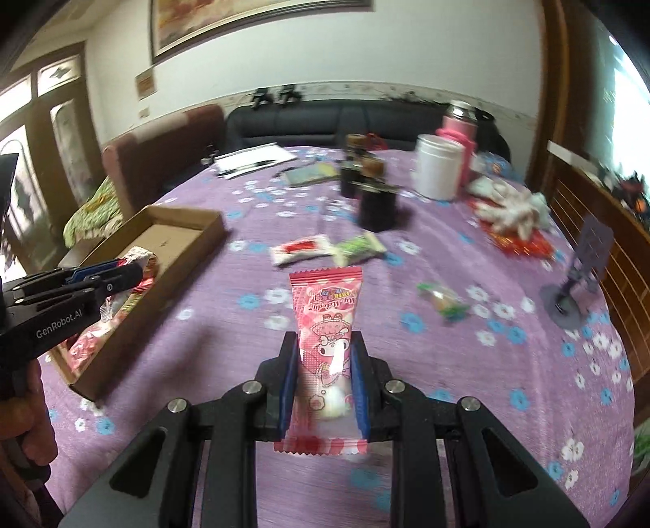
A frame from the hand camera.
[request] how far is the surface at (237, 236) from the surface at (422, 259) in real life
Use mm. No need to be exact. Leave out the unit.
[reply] 249
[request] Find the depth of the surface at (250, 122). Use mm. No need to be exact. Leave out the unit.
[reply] 1342
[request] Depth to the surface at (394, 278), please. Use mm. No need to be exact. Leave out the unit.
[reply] 265
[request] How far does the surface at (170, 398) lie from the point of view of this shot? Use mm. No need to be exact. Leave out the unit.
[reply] 167
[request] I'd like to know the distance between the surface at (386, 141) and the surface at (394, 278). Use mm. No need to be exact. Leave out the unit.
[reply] 1252
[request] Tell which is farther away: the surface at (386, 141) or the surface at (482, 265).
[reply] surface at (386, 141)
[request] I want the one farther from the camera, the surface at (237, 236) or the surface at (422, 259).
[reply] surface at (237, 236)
